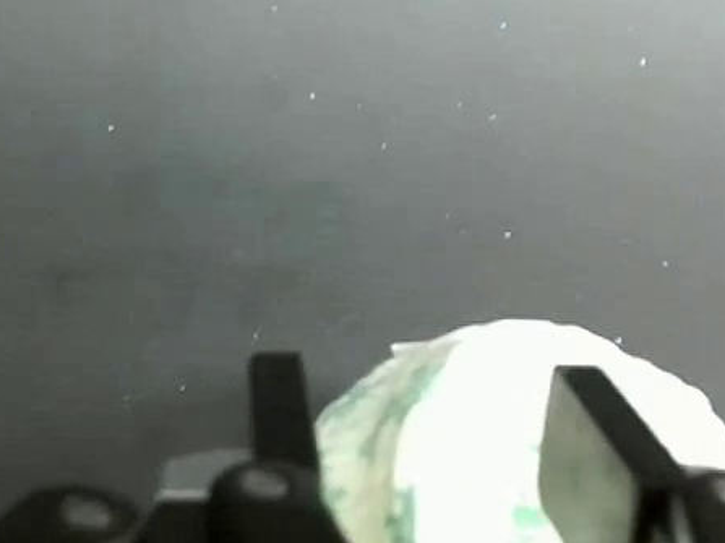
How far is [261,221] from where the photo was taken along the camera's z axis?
15.12 inches

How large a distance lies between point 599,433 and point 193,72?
249mm

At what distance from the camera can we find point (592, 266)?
1.363 ft

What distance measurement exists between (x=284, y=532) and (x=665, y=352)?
33.1 cm

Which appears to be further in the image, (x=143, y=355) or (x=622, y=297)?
(x=622, y=297)

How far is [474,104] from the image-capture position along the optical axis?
39.6 cm

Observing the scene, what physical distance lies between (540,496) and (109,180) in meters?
0.228

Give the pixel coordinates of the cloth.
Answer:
(472, 495)

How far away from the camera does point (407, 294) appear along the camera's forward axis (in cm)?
40.0

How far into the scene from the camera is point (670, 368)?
43.0 cm

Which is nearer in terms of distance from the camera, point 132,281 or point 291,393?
point 291,393

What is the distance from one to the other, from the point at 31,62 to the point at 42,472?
0.132 meters

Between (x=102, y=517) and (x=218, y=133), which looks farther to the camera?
(x=218, y=133)

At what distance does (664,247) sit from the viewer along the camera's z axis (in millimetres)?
421

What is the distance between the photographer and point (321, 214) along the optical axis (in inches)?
15.31

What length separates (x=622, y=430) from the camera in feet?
0.492

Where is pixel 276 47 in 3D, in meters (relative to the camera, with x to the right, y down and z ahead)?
(-0.028, -0.071, 0.377)

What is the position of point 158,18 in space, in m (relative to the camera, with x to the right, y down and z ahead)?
(-0.064, -0.078, 0.366)
